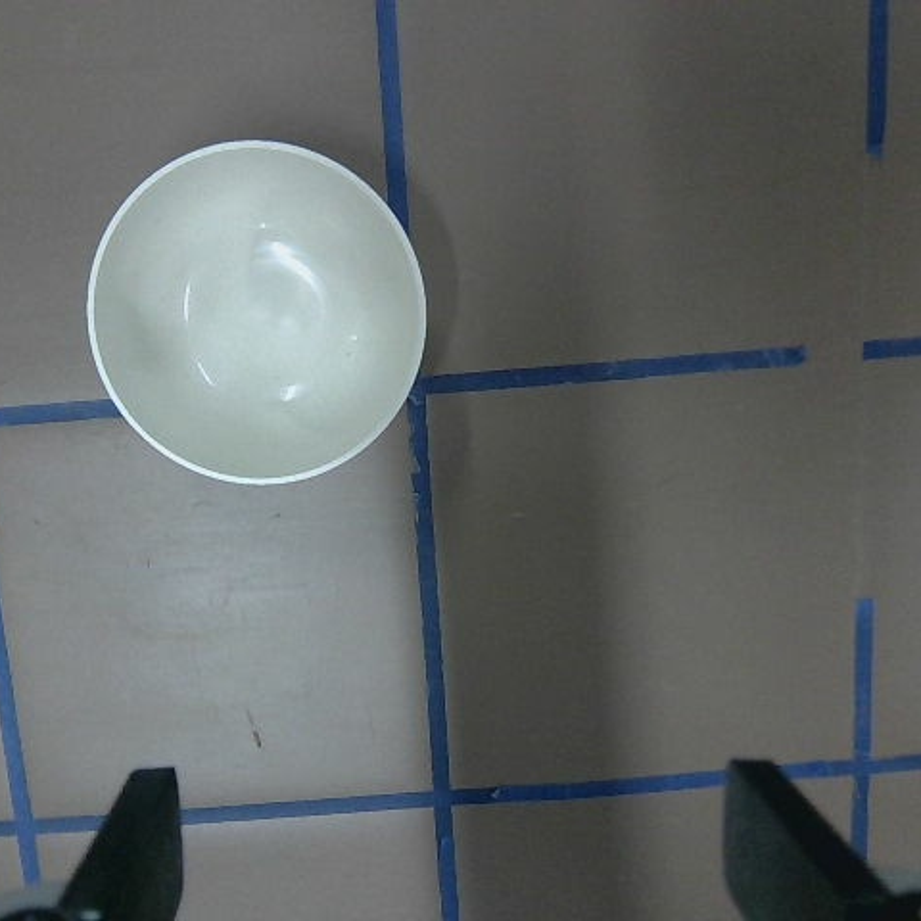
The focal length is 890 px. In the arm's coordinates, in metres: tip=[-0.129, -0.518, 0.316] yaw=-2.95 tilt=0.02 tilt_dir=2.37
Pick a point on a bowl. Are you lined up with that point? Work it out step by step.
Bowl: pixel (254, 296)
Going straight down, the gripper lands at: (399, 494)
Gap right in the picture ≈ -0.072 m
Gap up in the picture ≈ 0.107 m
Picture right, in the arm's axes = (cos(yaw), sin(yaw)) = (cos(-2.95), sin(-2.95)) = (-0.982, -0.190)
Picture up, in the arm's axes = (-sin(yaw), cos(yaw)) = (0.190, -0.982)
Move = gap right × picture right + gap up × picture up = -0.072 × (-0.982, -0.190) + 0.107 × (0.190, -0.982) = (0.091, -0.091) m
Target = tip + move = (-0.129, -0.518) + (0.091, -0.091) = (-0.038, -0.609) m
Length of the move = √(0.091² + (-0.091)²) = 0.129 m
Lined up (within 0.02 m)? 0.129 ≥ 0.02, so no
